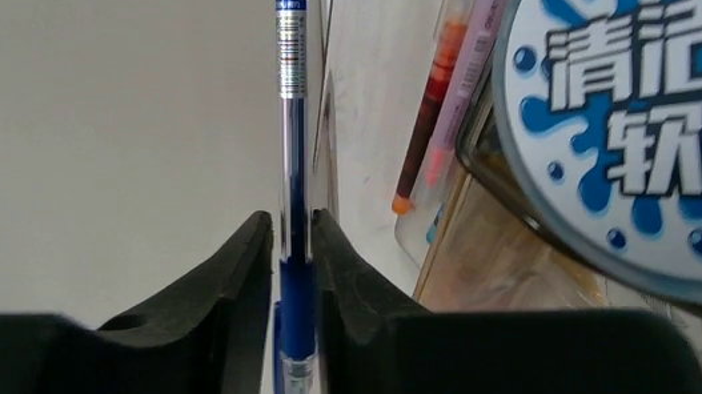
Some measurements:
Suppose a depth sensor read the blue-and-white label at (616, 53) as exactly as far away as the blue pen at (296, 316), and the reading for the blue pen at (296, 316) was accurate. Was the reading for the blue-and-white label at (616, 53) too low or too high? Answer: too high
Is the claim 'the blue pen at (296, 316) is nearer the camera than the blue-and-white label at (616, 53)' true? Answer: no
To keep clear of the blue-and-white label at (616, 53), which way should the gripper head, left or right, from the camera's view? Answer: left
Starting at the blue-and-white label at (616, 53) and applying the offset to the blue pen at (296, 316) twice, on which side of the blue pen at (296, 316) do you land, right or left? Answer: left
